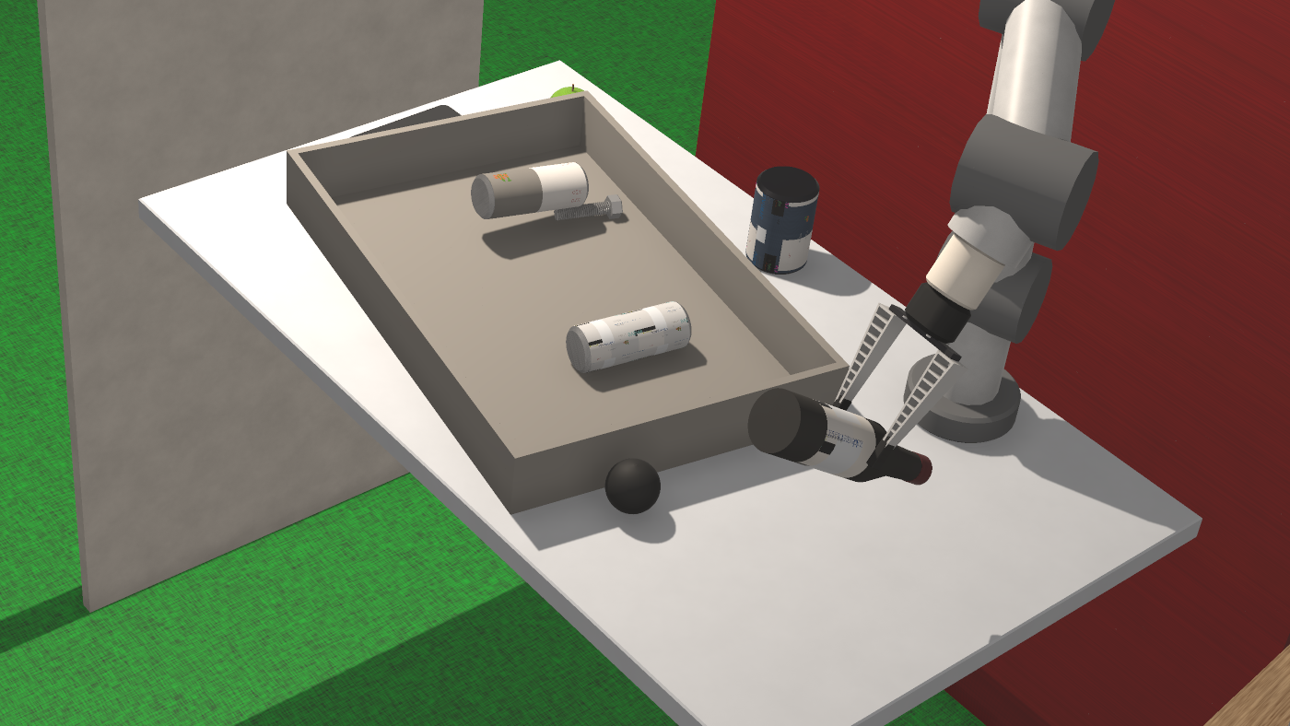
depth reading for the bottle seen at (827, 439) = 6.6 feet
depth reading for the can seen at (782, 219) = 8.4 feet
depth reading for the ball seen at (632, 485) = 7.3 feet
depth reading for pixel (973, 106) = 9.2 feet
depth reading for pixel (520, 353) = 8.0 feet
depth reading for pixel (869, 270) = 10.1 feet
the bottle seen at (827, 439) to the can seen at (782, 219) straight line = 2.0 feet
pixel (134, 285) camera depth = 9.6 feet
